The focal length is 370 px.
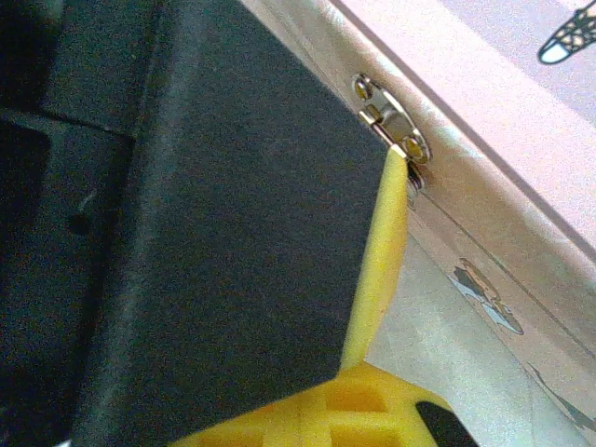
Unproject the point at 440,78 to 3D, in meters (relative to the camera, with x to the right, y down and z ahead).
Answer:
(0.025, -0.025, 0.062)

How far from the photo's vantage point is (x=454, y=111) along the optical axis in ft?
0.20

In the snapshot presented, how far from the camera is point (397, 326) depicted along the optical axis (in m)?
0.13

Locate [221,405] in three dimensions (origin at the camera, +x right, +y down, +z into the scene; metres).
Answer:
(-0.009, 0.023, 0.045)

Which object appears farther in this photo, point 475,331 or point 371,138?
point 475,331

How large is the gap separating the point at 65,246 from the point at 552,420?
0.482ft

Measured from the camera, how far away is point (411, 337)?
0.13 meters

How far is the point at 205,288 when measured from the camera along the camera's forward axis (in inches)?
1.65

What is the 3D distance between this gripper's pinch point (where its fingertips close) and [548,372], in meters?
0.07

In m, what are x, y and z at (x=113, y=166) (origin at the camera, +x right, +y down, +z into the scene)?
(-0.019, -0.006, 0.039)

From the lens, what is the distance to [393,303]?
135 mm

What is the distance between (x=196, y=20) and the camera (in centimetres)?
3.8

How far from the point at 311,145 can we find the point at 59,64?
1.13 inches

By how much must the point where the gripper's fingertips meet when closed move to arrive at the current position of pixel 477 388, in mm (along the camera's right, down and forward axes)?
(61, 21, 31)

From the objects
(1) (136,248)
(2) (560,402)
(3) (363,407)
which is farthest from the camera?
(2) (560,402)

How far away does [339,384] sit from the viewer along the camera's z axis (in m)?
0.06

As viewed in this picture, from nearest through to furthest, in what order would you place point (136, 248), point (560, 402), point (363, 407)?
point (136, 248) < point (363, 407) < point (560, 402)

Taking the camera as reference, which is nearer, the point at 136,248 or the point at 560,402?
the point at 136,248

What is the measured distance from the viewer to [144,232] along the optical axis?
3.8 centimetres

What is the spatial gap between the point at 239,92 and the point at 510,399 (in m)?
0.13

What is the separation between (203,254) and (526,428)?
13.2 cm

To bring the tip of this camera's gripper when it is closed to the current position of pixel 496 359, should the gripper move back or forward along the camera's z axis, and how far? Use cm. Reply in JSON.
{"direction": "forward", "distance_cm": 3.1}

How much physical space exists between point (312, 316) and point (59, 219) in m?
0.03

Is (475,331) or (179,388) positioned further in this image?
(475,331)

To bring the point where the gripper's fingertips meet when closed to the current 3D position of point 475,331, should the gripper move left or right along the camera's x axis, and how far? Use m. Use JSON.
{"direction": "right", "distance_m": 0.062}

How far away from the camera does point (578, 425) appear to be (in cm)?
11.0

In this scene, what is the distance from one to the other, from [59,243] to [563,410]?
0.14 m
